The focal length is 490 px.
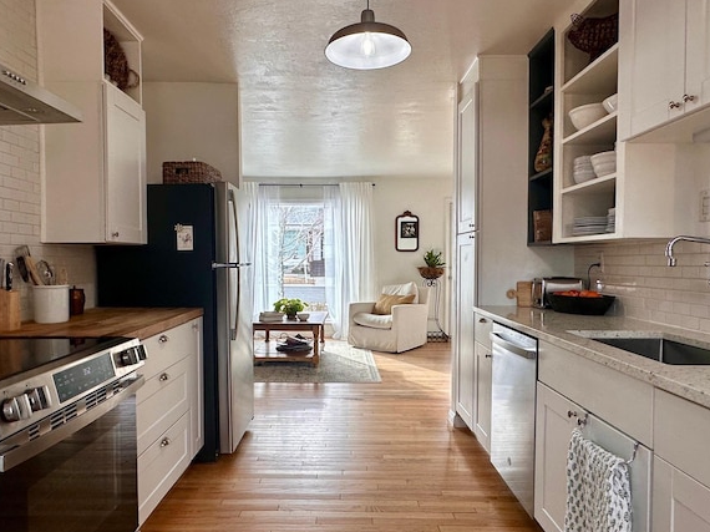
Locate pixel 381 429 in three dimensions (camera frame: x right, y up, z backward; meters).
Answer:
(0.18, -1.13, -3.37)

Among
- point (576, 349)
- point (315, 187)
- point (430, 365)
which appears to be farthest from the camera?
point (315, 187)

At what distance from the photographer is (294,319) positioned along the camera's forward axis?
543 cm

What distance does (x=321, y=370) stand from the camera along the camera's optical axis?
5071 millimetres

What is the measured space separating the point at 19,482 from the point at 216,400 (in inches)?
67.6

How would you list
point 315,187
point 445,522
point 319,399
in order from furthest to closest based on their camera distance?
point 315,187 → point 319,399 → point 445,522

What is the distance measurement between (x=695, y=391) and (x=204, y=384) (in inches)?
94.6

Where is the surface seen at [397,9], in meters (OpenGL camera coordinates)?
(0.21, 1.26, -2.41)

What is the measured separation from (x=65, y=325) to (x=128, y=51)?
5.12 ft

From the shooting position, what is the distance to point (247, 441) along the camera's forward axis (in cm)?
314

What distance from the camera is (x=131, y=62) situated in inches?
105

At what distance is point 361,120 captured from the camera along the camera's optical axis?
4.31 m

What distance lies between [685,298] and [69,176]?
9.21 ft

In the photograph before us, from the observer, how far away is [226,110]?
3.35 metres

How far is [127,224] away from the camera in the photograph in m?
2.51

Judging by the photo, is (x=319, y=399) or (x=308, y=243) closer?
(x=319, y=399)

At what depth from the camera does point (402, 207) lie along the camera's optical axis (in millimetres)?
7348

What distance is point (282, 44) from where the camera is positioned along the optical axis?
2.77m

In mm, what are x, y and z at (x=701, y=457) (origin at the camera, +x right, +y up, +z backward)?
(762, -422, -1082)

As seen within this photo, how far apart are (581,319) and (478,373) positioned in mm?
756

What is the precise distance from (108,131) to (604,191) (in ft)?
8.12

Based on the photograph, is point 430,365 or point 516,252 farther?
point 430,365

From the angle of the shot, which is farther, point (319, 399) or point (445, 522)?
point (319, 399)
